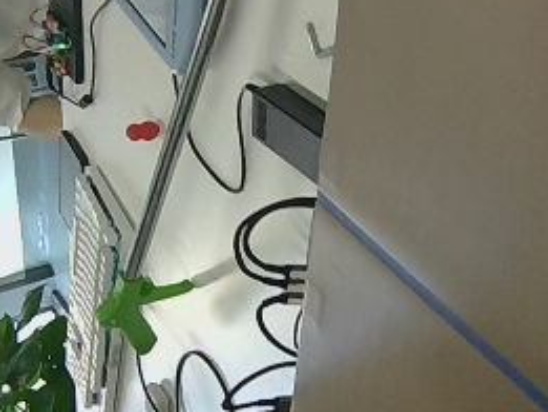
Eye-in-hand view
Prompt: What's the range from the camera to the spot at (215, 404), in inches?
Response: 44.2 inches

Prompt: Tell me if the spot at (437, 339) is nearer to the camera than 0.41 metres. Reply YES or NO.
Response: NO

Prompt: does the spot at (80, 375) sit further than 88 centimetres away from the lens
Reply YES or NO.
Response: YES

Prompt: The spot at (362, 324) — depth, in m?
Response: 0.681 metres

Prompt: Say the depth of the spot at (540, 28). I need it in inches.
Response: 18.5 inches

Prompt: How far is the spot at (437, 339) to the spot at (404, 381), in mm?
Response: 58 millimetres

